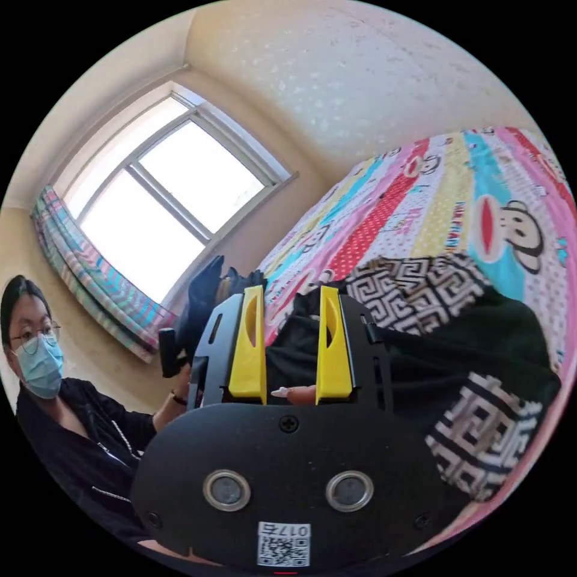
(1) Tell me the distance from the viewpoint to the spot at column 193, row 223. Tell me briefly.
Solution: Roughly 46.2 inches from the viewpoint.
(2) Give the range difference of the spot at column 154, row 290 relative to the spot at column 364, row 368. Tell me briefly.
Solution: Around 42.3 inches deeper.
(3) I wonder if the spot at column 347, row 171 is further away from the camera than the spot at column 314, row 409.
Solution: yes
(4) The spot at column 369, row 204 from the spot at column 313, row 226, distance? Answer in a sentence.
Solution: They're about 11.9 inches apart.
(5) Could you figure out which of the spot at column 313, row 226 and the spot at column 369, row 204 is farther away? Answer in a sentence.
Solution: The spot at column 313, row 226 is the more distant one.
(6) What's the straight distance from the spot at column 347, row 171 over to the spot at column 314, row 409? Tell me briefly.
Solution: Best guess: 62.5 inches.
